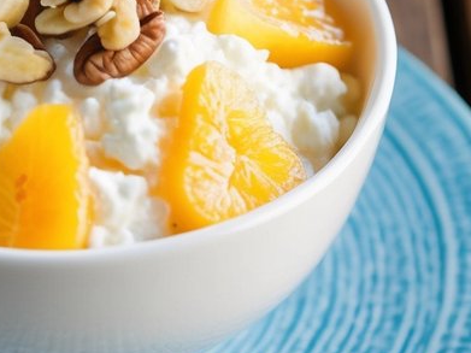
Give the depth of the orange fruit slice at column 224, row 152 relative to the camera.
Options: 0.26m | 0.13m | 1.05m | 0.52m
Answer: 0.52m
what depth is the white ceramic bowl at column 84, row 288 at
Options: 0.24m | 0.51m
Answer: 0.51m
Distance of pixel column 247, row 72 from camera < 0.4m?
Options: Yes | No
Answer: No
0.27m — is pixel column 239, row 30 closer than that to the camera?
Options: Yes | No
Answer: No
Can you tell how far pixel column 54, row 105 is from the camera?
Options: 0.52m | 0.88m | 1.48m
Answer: 0.52m
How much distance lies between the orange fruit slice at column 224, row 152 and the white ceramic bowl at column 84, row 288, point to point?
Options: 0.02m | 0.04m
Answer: 0.04m
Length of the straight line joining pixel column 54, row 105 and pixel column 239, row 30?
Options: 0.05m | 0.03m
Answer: 0.05m
